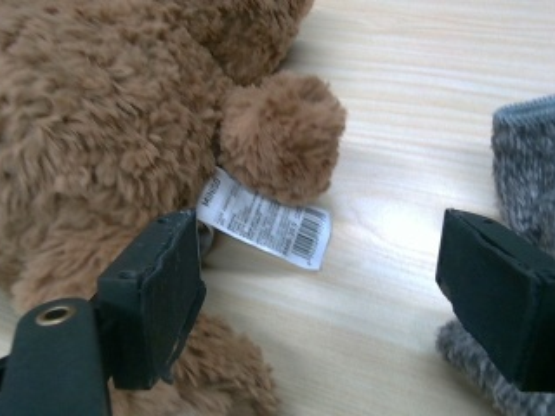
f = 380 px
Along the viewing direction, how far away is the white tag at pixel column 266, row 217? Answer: That's 20.0 cm.
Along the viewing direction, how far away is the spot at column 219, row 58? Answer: That's 21.2 cm.
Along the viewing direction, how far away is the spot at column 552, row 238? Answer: That's 14.9 cm.
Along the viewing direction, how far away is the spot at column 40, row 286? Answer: That's 13.4 cm.
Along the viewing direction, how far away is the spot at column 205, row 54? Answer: That's 19.9 cm.
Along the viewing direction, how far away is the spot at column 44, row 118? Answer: That's 13.6 cm.
